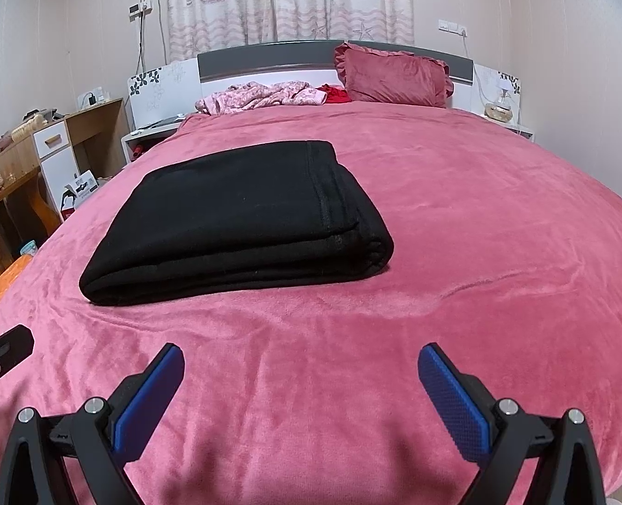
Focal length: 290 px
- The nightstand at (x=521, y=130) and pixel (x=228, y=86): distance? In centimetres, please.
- Around 204.0 centimetres.
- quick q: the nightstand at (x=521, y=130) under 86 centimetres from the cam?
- no
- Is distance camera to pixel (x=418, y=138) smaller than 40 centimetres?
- no
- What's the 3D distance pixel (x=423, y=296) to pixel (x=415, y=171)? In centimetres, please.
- ~30.3 centimetres
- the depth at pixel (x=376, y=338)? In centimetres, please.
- Pixel (x=376, y=338) sits about 20.1 centimetres away.
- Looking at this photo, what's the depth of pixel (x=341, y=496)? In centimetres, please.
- Its depth is about 10.8 centimetres.
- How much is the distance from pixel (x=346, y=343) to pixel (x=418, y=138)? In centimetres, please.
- Looks like 65.3 centimetres.
